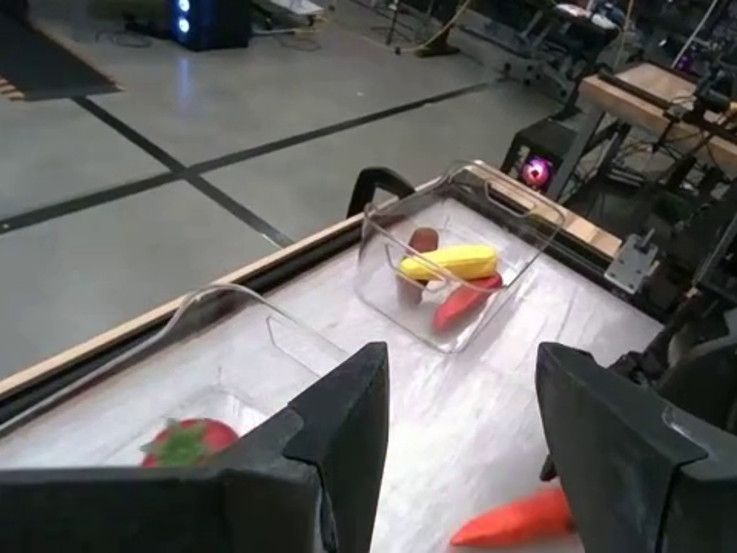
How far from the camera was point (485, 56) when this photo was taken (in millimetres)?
4830

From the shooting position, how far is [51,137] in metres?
2.271

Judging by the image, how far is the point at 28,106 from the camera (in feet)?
7.960

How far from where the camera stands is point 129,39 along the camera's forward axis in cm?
332.0

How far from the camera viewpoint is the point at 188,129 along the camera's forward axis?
2604mm

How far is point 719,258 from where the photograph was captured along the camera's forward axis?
11.43 inches

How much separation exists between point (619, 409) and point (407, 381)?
1.455 feet

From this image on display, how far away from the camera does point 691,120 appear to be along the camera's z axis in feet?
5.549

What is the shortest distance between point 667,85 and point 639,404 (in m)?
2.521

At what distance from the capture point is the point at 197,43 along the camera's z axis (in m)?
3.425

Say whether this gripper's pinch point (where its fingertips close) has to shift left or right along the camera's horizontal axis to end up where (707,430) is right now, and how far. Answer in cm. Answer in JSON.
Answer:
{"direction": "right", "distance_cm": 2.4}

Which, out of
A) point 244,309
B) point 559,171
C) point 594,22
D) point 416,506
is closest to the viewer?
point 416,506

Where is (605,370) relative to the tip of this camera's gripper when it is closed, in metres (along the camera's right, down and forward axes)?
(0.021, -0.003, -0.023)

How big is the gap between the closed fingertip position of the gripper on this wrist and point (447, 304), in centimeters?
42.2

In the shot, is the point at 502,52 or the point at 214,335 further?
the point at 502,52

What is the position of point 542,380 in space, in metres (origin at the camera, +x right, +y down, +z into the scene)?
(0.036, 0.021, 0.098)

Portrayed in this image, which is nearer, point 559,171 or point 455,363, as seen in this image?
point 455,363

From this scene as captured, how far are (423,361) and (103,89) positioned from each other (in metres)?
2.818

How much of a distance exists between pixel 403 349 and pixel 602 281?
37.2cm

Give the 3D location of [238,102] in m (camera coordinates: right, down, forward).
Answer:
(-0.747, -1.016, 2.989)

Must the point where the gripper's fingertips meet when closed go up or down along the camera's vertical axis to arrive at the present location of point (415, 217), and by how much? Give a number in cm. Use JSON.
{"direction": "up", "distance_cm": 10.8}

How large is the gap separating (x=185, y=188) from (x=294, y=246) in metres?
1.772

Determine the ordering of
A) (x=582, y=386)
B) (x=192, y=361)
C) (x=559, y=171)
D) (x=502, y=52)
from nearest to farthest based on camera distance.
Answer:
(x=582, y=386), (x=192, y=361), (x=559, y=171), (x=502, y=52)

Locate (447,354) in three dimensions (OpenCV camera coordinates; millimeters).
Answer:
(89, 86, 546)

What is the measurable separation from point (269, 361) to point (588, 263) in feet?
1.701

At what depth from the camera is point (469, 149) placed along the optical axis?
3278 millimetres

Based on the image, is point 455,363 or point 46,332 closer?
point 455,363
